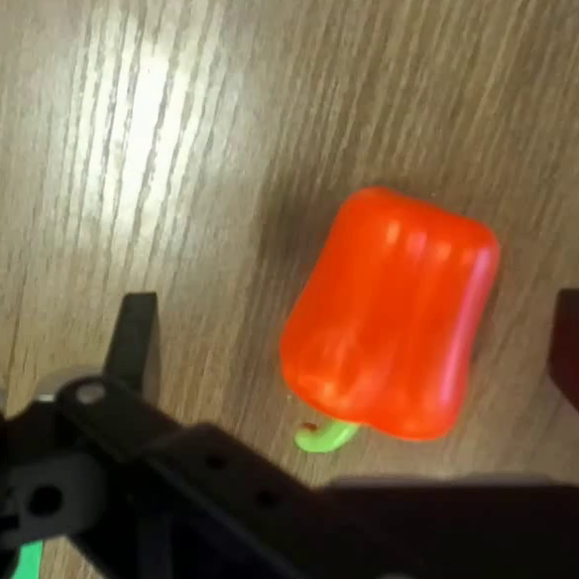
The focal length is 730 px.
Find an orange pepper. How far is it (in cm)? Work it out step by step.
Position in the image: (387, 320)
Edge pixels: (293, 306), (471, 352)
Apparent size = √((471 - 293)² + (352 - 306)²) = 184 px
Physical size ≈ 4.3 cm
Distance = focal length · physical size / apparent size = 730 · 4.3 / 184 = 17.1 cm
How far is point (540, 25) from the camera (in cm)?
19.5
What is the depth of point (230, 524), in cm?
8.0
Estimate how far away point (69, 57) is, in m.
0.216
